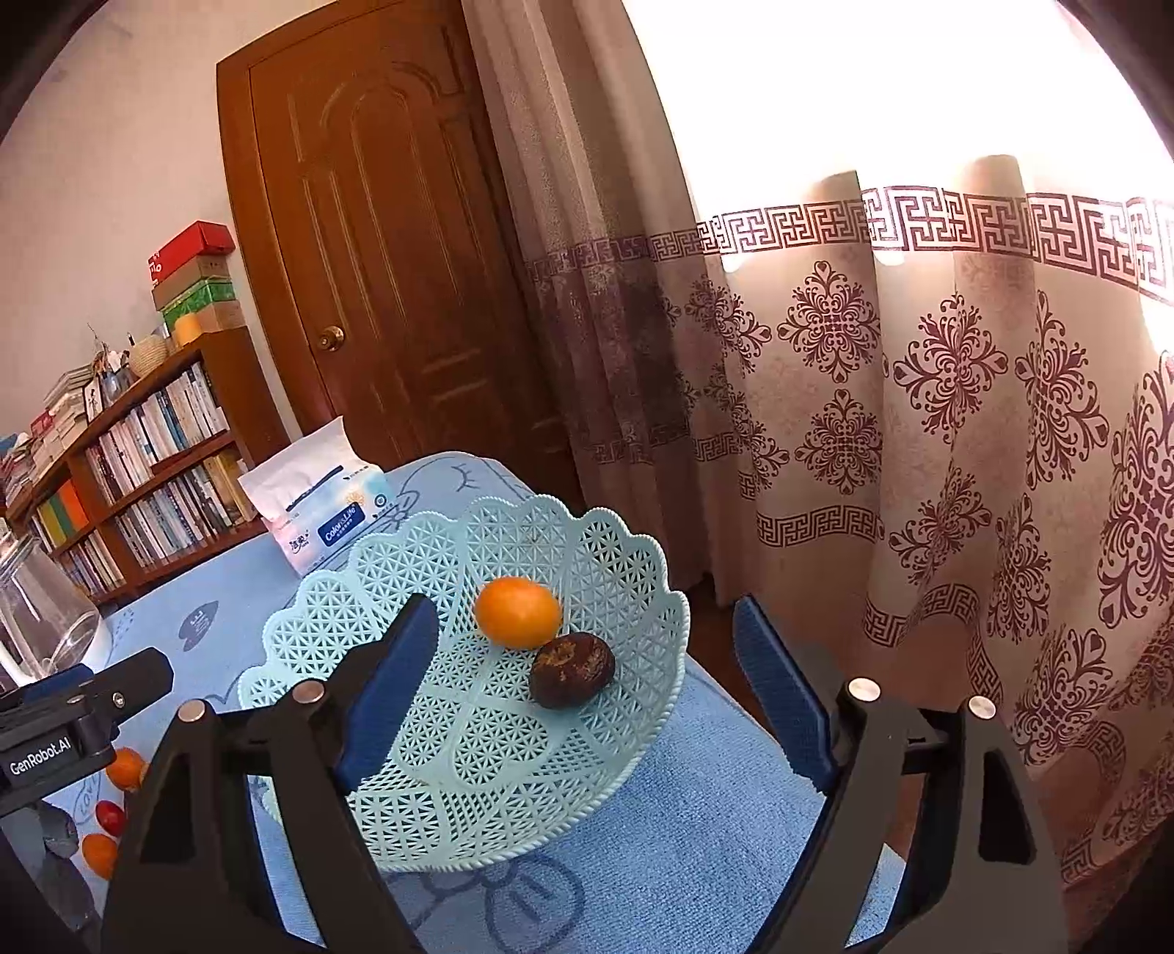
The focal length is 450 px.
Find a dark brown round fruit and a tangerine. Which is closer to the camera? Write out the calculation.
Dark brown round fruit: at (572, 667), depth ≈ 17.9 cm
Tangerine: at (515, 610), depth ≈ 20.9 cm
Compare the depths: 17.9 < 20.9
Closer to the camera: dark brown round fruit
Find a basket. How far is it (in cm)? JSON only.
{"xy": [486, 773], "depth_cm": 16.5}
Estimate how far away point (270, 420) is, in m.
1.05
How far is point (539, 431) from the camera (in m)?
1.31
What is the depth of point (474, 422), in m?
1.26
